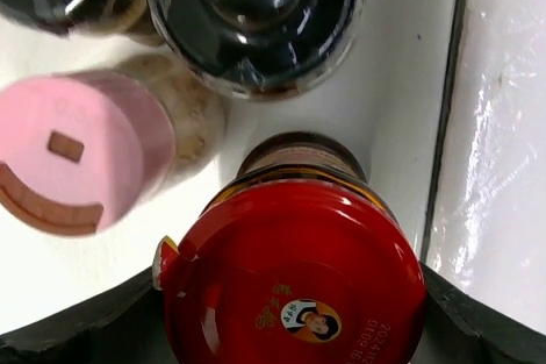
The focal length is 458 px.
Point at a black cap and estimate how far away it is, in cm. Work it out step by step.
Position in the image: (252, 1)
Edge pixels: (153, 15), (353, 15)
Size in pixels = 353 - 153 = 200 px
Real size ~ 5.1 cm
Distance = focal length * real size / size in pixels = 458 * 5.1 / 200 = 11.7 cm
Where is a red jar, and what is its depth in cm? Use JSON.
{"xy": [293, 303], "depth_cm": 10.9}
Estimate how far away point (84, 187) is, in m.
0.131
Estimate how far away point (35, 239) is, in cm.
24.2
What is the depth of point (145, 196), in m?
0.137
